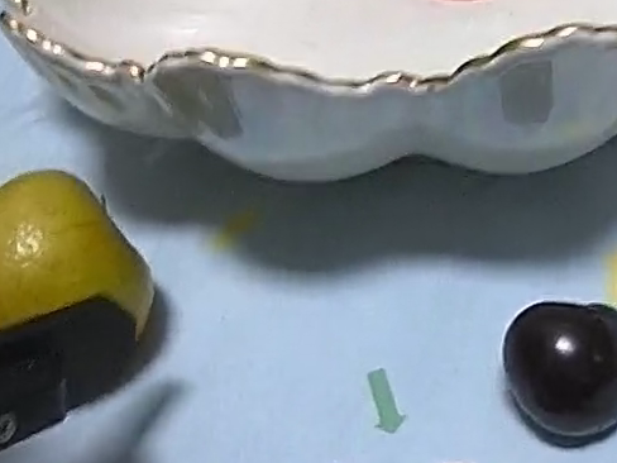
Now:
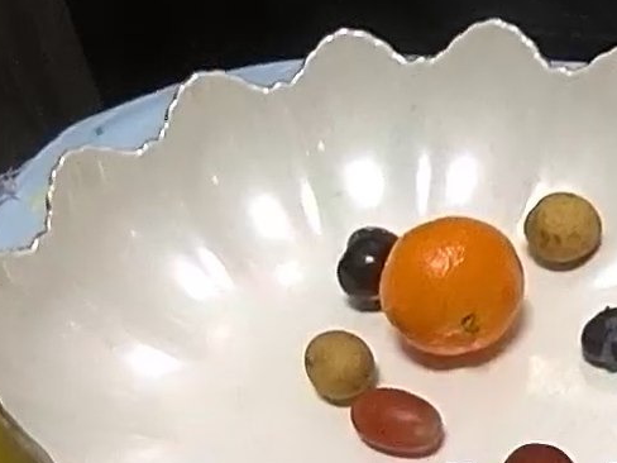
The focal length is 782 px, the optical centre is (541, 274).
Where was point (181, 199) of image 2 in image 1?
out of view
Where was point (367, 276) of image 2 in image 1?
out of view
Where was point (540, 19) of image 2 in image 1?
out of view
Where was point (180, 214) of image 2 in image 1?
out of view
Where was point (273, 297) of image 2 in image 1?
out of view
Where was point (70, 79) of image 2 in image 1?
out of view
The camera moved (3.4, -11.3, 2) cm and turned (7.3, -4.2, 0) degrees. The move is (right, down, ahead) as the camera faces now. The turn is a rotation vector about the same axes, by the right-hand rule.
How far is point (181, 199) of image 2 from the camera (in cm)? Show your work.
Same point in image 1: out of view, so can't triangulate
Depth by eye ~ 28.0 cm
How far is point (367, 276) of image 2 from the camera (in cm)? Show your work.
Same point in image 1: out of view, so can't triangulate
Depth by eye ~ 26.7 cm
